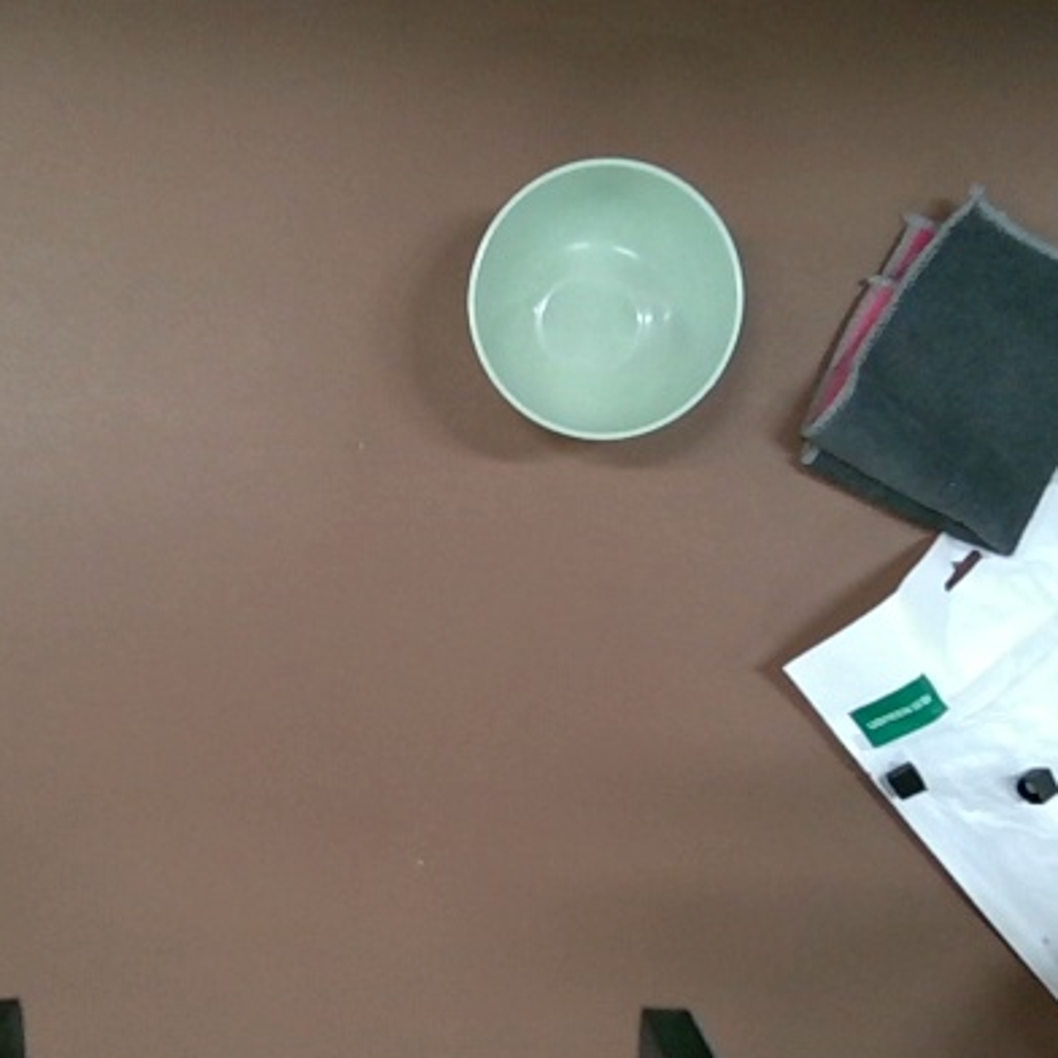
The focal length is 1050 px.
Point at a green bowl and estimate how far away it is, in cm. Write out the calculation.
Pixel: (608, 282)
Opposite edges: (604, 160), (604, 438)
Span in pixels = 438 − 160 = 278 px
Actual span ≈ 12.2 cm
Distance from the camera = focal length × actual span ÷ span in pixels = 1050 × 12.2 ÷ 278 = 46.1 cm
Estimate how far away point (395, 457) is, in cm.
52.1
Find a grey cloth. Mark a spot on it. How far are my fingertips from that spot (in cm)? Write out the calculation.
Where the fingertips would meet: at (340, 1032), depth ≈ 16.4 cm
Grey cloth: at (962, 403), depth ≈ 49.5 cm
Ahead = object depth − fingertip depth = 49.5 − 16.4 = 33.1 cm
Right of the fingertips ≈ 27.5 cm
Down from the fingertips ≈ -17.9 cm
Distance = √(ahead² + right² + down²) = √(33.1² + 27.5² + (-17.9)²) = 46.6 cm
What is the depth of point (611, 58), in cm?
49.8
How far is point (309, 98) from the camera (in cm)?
50.3
